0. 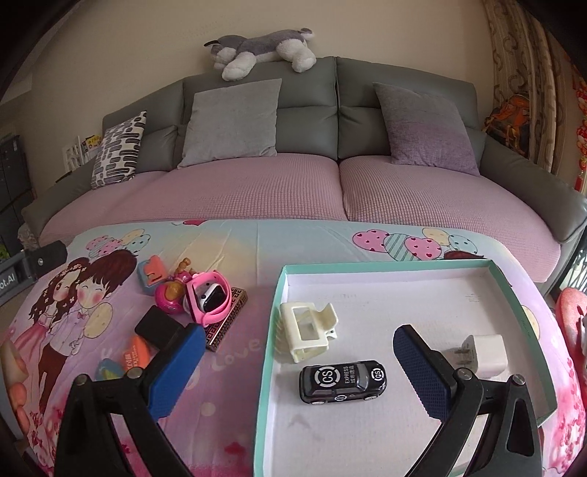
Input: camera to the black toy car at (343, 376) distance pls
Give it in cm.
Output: 15.2
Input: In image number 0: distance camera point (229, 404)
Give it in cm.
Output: 16.3
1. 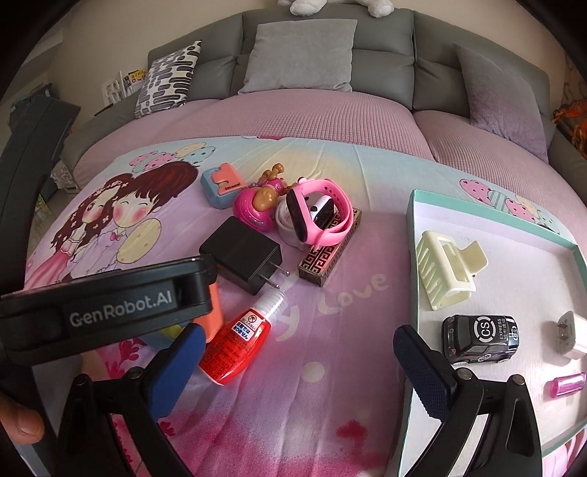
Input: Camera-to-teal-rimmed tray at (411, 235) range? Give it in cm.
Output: 15.8
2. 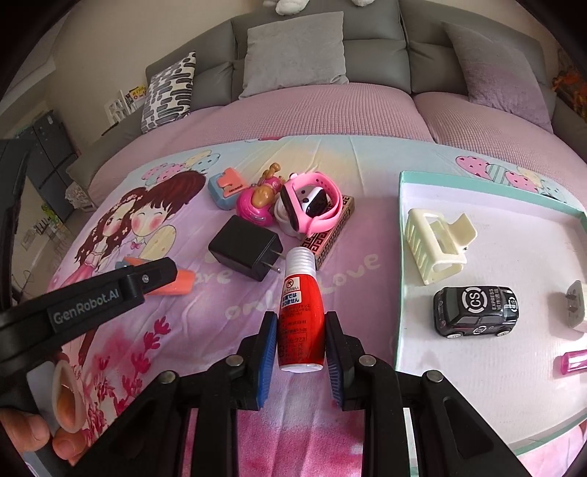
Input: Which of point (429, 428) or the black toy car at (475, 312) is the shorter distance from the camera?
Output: point (429, 428)
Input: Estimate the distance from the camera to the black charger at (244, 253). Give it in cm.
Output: 17.6
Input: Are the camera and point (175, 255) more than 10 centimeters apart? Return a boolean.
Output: True
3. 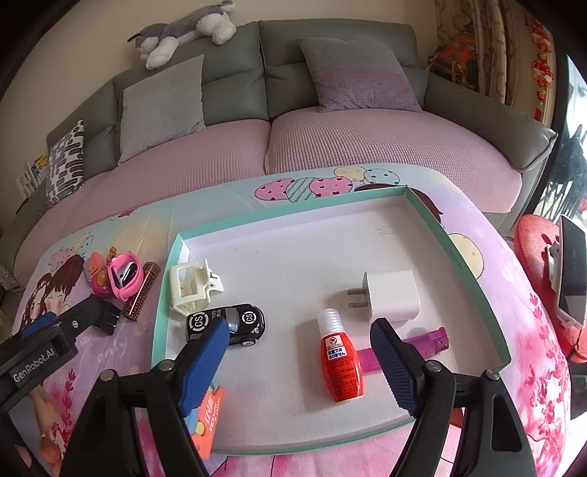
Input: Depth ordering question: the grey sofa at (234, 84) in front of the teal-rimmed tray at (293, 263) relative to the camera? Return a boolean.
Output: False
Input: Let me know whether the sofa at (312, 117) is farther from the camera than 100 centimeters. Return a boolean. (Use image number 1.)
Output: False
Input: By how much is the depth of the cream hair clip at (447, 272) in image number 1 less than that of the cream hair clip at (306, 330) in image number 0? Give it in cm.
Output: 6.9
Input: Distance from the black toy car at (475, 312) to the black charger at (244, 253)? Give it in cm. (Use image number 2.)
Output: 17.0
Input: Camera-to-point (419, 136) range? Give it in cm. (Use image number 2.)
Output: 33.4
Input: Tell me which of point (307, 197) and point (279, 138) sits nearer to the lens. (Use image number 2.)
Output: point (307, 197)
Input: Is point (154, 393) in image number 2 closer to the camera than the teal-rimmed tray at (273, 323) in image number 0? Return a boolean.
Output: True
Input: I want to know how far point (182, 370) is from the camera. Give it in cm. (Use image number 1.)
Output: 8.0
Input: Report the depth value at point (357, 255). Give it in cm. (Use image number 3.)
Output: 22.7
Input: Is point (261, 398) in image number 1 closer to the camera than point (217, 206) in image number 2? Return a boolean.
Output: True
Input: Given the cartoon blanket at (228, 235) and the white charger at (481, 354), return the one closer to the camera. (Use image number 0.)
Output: white charger
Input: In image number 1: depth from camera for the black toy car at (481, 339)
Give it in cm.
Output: 9.5
